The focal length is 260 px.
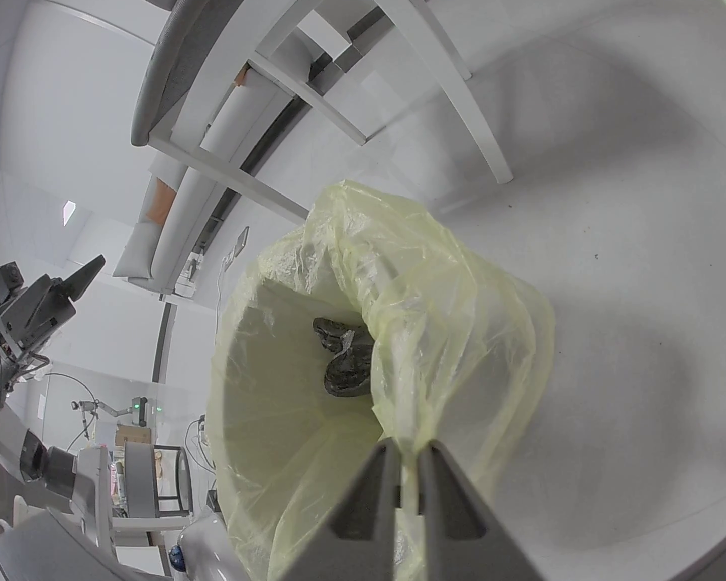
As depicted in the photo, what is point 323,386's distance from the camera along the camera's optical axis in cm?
27.8

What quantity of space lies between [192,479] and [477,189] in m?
1.74

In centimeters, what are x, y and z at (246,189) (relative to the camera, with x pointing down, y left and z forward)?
(-16.3, 19.1, 40.2)

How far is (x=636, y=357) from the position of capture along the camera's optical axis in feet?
0.55

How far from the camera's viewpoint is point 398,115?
0.64 meters

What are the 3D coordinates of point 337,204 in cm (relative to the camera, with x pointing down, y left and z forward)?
(-4.6, 1.4, 14.0)

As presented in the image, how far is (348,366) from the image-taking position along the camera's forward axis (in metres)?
0.27

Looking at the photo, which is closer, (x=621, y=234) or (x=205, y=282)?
(x=621, y=234)

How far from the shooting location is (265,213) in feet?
3.78

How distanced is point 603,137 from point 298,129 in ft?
4.81

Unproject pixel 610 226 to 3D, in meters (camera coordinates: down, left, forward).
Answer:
(-0.082, -0.289, 0.222)

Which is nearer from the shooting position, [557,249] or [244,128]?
[557,249]

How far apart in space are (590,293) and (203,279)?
7.267 ft

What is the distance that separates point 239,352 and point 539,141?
498mm

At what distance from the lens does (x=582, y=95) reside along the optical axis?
0.922 ft

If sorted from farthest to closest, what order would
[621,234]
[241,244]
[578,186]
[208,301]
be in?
[208,301] > [241,244] > [578,186] > [621,234]

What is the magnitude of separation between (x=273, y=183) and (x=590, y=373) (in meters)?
1.39

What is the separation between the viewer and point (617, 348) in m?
0.19

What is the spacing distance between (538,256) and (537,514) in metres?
0.31

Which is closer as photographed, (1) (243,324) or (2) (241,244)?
(1) (243,324)

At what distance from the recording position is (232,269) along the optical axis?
1.27m

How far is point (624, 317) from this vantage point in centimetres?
18.9

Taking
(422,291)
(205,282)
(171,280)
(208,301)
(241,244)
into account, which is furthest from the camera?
(171,280)
